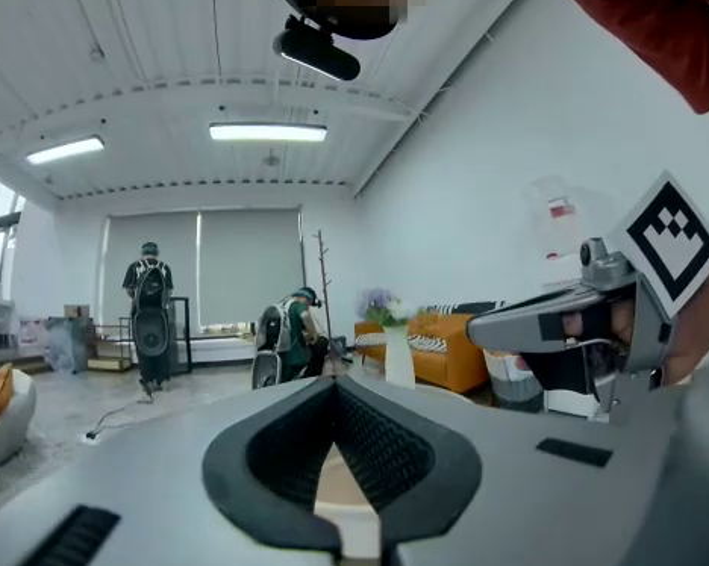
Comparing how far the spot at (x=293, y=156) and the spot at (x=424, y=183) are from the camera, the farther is the spot at (x=293, y=156).
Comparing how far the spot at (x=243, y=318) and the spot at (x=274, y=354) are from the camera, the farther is the spot at (x=243, y=318).
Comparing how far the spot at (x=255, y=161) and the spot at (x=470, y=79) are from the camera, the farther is the spot at (x=255, y=161).
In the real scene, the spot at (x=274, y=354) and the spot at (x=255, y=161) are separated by 2.43 m, point to point.
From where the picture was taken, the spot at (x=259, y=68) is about 1.38 m away.
